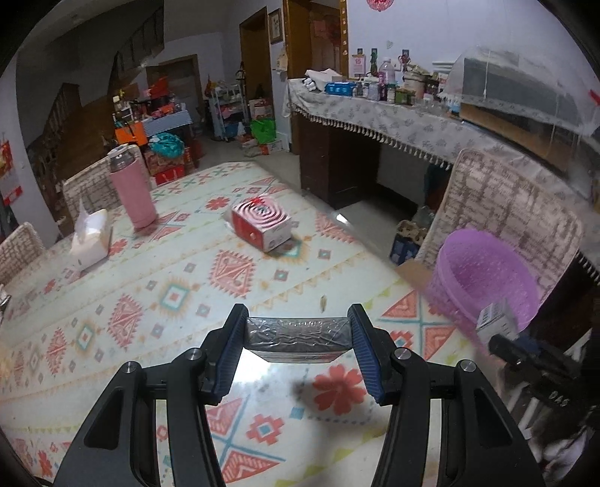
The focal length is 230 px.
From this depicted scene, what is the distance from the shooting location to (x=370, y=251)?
337 mm

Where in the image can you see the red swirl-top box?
(261,223)

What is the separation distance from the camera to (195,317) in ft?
0.87

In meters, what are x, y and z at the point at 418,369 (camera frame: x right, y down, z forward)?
(0.042, 0.042, 0.065)

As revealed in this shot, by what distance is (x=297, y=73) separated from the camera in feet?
6.72

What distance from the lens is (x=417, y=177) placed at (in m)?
1.48

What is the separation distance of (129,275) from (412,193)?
1789 millimetres

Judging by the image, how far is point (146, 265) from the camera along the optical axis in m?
0.34

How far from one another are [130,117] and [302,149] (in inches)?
87.10

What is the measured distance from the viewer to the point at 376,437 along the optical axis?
0.498 feet

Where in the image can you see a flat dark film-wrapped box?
[298,337]

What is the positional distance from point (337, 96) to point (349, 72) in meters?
0.73

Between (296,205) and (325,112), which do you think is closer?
(296,205)

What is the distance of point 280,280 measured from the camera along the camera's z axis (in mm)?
305

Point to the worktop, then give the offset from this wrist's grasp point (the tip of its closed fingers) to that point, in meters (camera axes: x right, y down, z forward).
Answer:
[169,300], offset (-0.183, 0.037, 0.153)

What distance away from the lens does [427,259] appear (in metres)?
0.62

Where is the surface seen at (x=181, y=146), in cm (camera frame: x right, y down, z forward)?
(-126.4, -111.0, 206.7)

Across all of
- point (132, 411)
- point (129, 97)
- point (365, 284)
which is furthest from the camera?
point (129, 97)

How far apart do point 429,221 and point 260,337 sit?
4.052 feet

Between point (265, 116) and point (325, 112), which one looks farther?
point (265, 116)
